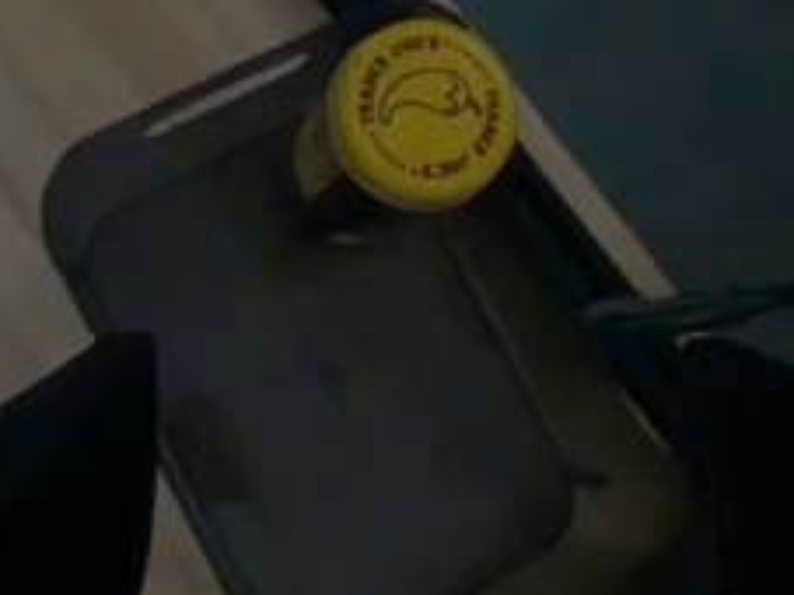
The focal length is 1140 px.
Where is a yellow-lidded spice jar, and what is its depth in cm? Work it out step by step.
Position in the image: (407, 138)
Endpoints: (379, 30), (422, 211)
Size in the image = sqrt((422 - 379)^2 + (211 - 30)^2) = 186 px
Physical size: about 4.8 cm
Depth = focal length * physical size / size in the image = 1140 * 4.8 / 186 = 29.4 cm
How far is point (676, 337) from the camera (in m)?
0.398
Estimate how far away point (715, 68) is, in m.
1.390
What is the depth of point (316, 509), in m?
0.381
